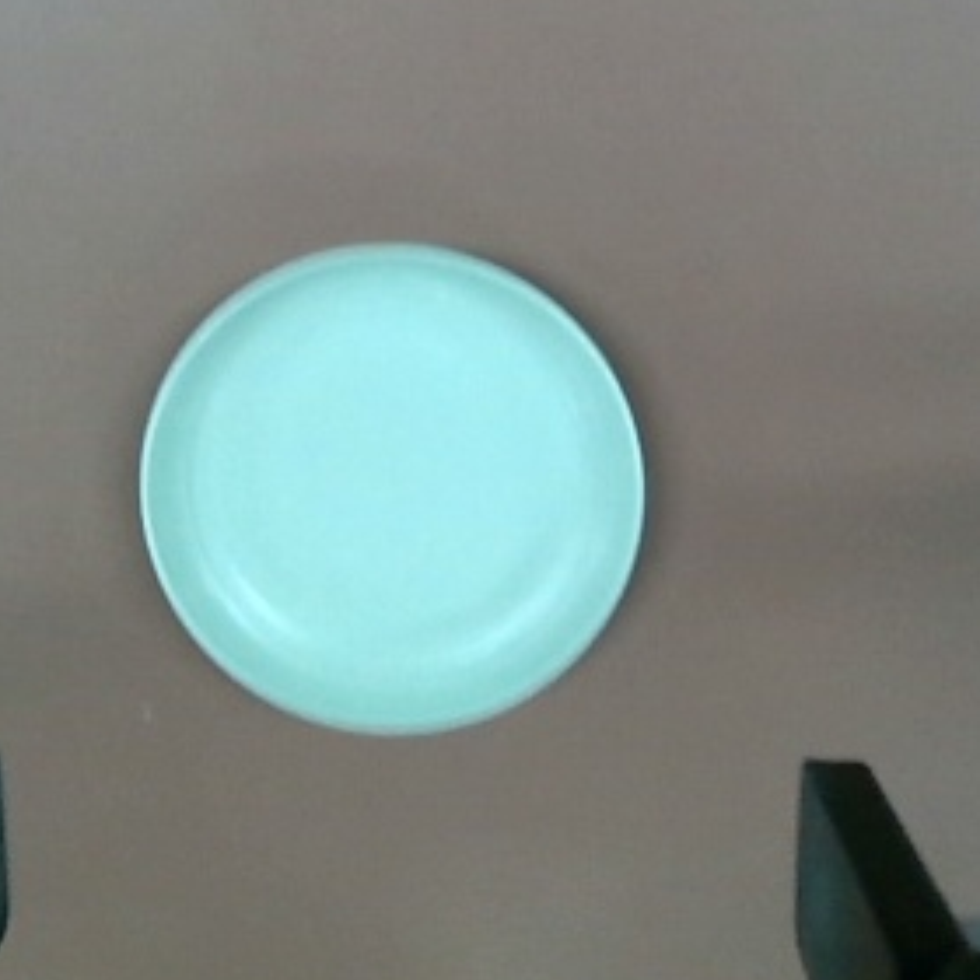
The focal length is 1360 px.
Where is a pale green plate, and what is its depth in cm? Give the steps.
Pixel: (390, 446)
Edges: (141, 490), (642, 490)
Span in pixels = 642 - 141 = 501 px
Physical span ≈ 19.8 cm
Distance from the camera = focal length * physical span / span in pixels = 1360 * 19.8 / 501 = 53.7 cm
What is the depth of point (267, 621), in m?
0.560
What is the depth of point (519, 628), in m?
0.557
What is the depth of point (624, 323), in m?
0.547
